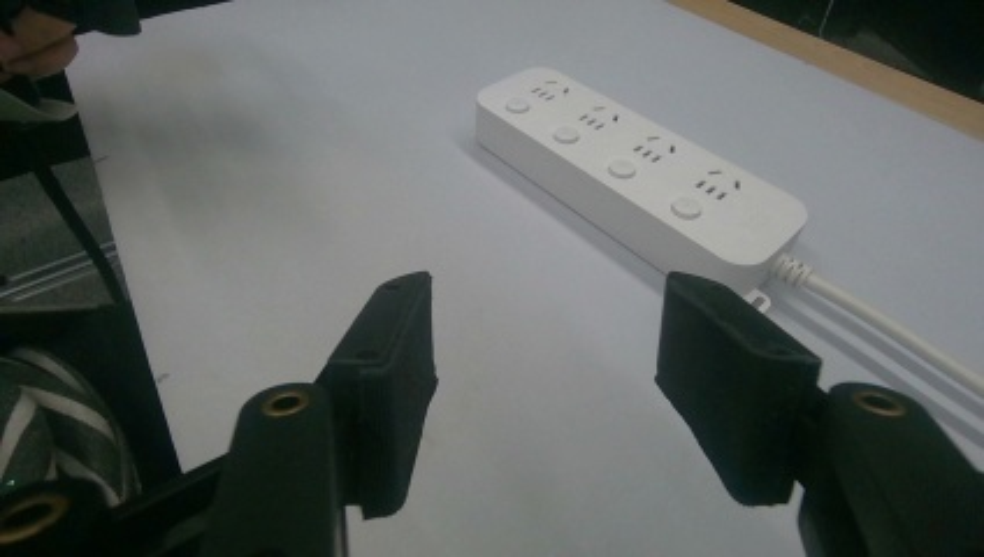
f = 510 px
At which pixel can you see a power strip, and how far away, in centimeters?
<637, 175>, 26.9 cm
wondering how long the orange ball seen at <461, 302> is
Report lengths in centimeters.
I can't tell, because I don't see any orange ball.
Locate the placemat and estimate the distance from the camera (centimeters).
I don't see any placemat in this image.
